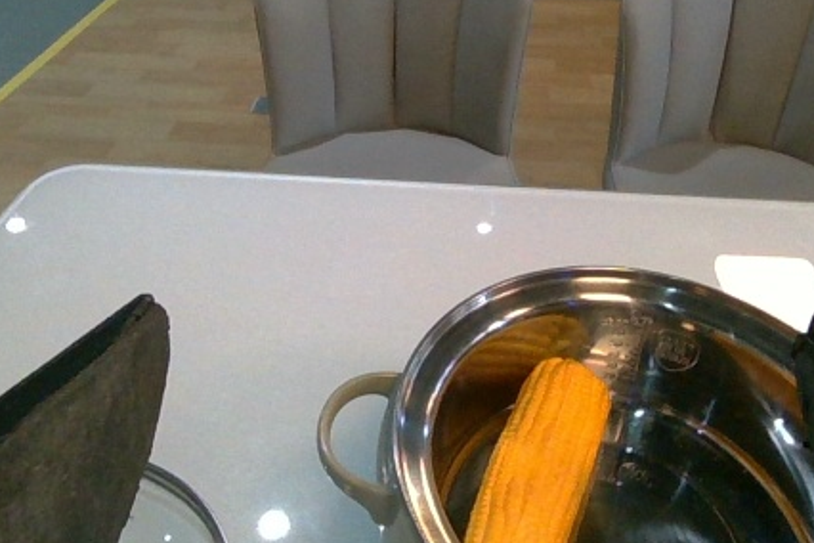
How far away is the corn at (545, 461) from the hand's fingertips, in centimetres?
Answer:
31.8 cm
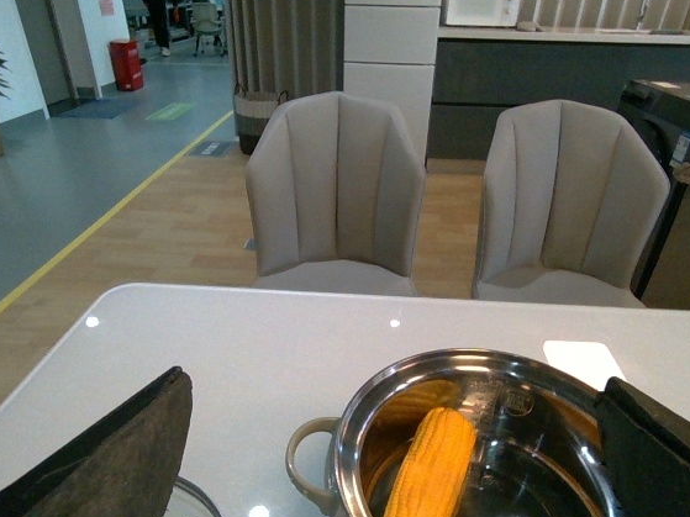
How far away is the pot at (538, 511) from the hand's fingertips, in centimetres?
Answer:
38.8 cm
